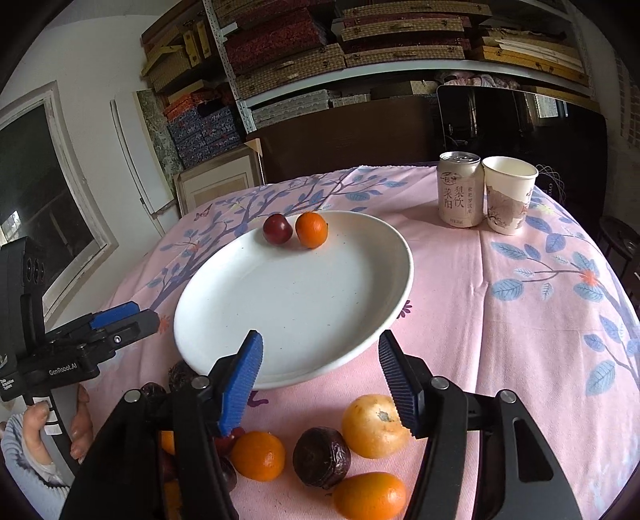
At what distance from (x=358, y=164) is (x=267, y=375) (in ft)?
3.475

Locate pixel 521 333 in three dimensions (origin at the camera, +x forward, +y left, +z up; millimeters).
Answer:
(150, -165, -50)

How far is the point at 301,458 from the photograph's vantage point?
0.121 metres

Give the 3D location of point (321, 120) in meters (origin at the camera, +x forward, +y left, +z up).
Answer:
(0.970, 0.001, 0.695)

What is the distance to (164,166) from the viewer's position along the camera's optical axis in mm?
1246

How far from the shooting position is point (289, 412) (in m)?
0.167

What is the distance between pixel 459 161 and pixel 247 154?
1116 millimetres

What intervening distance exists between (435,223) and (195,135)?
5.009 ft

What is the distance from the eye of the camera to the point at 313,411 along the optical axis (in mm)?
164

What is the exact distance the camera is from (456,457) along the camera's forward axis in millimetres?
41

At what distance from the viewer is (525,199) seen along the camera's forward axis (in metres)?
0.203

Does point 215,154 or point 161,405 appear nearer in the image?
point 161,405

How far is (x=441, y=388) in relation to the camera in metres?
0.069

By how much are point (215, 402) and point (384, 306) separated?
0.522ft

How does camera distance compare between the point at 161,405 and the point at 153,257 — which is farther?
the point at 153,257

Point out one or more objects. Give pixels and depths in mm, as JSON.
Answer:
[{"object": "yellow-orange fruit", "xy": [374, 426], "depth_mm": 117}, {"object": "drink can", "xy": [459, 189], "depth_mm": 250}, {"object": "red plum", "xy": [277, 229], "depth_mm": 321}, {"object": "white plate", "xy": [291, 303], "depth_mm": 252}, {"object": "paper cup", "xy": [507, 194], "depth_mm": 211}]

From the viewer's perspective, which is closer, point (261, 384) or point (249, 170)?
point (261, 384)

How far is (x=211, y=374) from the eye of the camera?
0.080m
